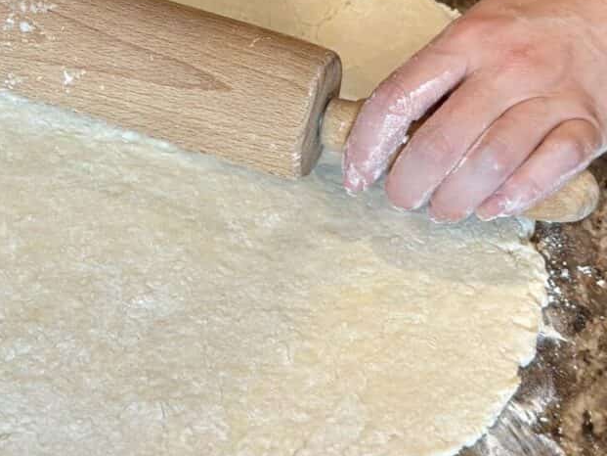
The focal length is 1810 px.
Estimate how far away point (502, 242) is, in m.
0.711
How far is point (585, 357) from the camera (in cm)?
68.5
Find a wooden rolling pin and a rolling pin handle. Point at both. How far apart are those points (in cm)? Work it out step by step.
Wooden rolling pin: at (65, 39), depth ≈ 71.2 cm
Rolling pin handle: at (546, 209), depth ≈ 68.4 cm
Difference across the image ≈ 19.4 cm
Depth difference = 71.2 - 68.4 = 2.8 cm
Straight-line distance = √(difference across the image² + depth difference²) = √(19.4² + 2.8²) = 19.6 cm
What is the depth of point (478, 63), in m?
0.686
